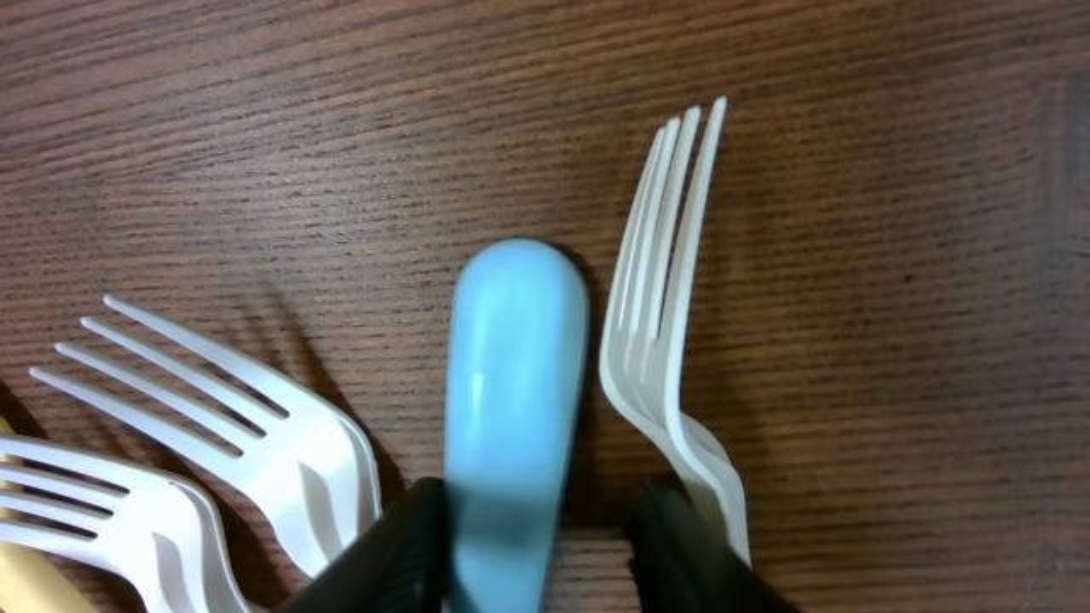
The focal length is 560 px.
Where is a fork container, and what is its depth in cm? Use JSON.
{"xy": [520, 315], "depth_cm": 8.5}
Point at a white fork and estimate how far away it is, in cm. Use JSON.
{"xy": [641, 355], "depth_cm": 9.3}
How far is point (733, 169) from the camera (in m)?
0.09
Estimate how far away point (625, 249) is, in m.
0.09
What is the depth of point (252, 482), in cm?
10.5
